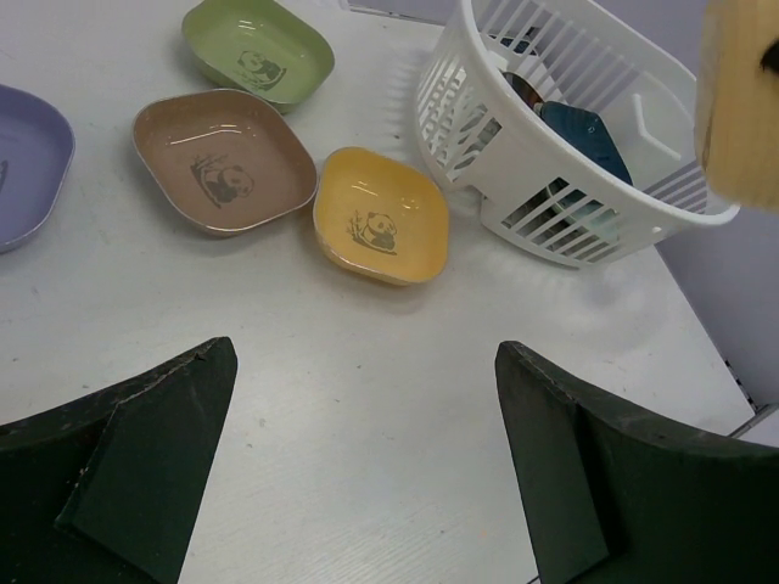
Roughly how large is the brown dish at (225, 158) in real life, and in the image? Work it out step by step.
Real size ≈ 13.4 cm
Opposite edges: (184, 96), (268, 220)
Size in pixels = √((268 - 184)² + (220 - 96)²) = 150 px
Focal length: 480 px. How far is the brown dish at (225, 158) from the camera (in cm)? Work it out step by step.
Distance = focal length × real size / size in pixels = 480 × 13.4 / 150 = 42.9 cm
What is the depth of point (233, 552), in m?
0.326
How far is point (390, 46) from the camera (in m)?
0.652
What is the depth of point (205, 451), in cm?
12.7
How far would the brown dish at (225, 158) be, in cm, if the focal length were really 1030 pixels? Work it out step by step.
Distance = focal length × real size / size in pixels = 1030 × 13.4 / 150 = 92.0 cm
